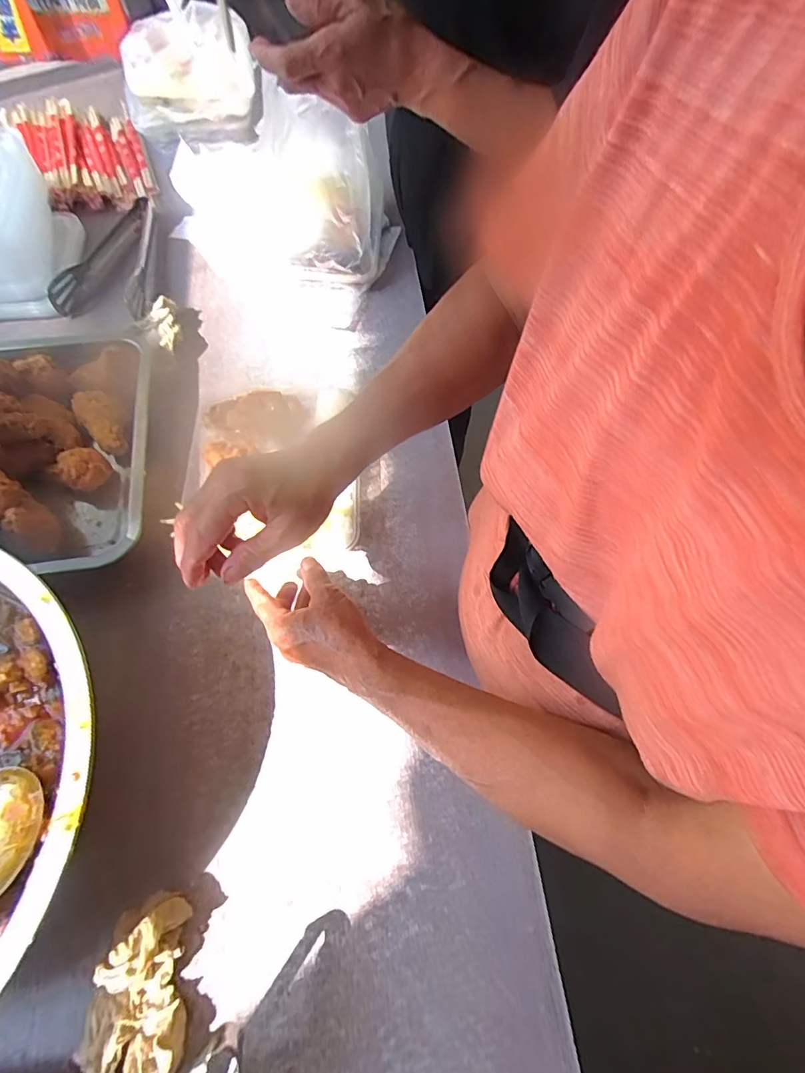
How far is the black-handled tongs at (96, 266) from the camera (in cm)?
67.5
